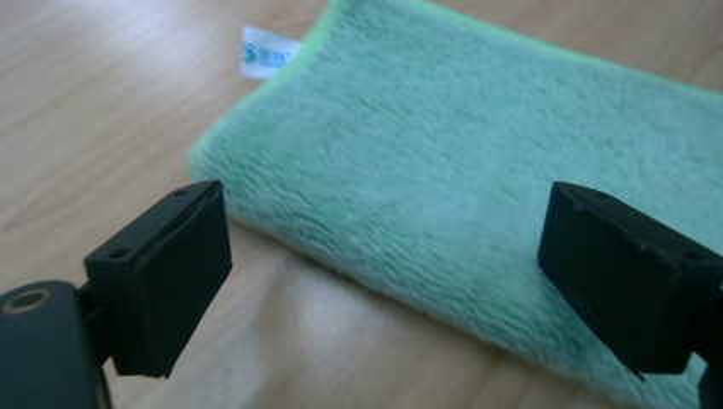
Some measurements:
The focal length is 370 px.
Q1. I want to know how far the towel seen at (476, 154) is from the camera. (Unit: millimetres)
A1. 133 millimetres

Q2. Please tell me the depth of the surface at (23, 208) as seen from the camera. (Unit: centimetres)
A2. 14.2 centimetres

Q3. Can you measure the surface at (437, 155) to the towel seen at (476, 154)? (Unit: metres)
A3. 0.014 metres

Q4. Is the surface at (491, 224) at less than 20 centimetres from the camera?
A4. yes

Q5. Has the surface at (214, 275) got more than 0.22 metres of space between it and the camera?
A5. no

